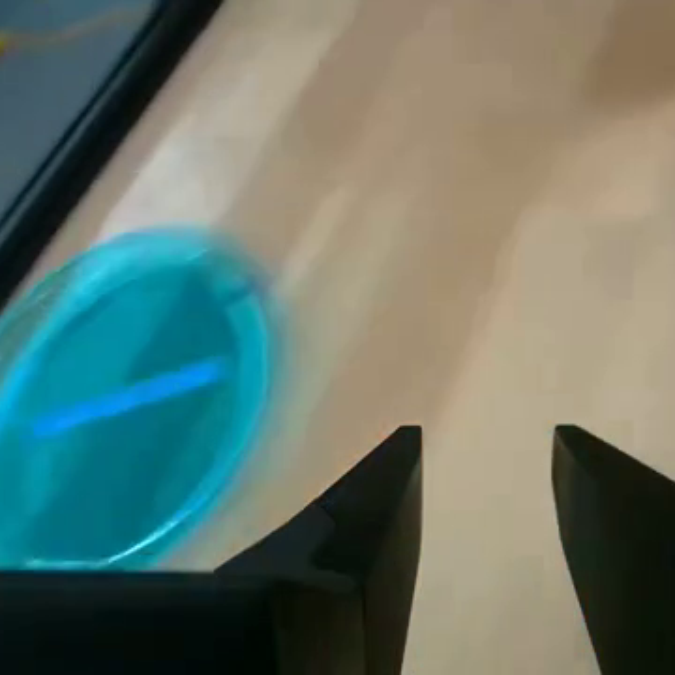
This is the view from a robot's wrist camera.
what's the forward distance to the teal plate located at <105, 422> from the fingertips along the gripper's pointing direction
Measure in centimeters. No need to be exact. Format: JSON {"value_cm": 13}
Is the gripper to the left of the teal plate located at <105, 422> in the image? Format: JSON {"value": false}
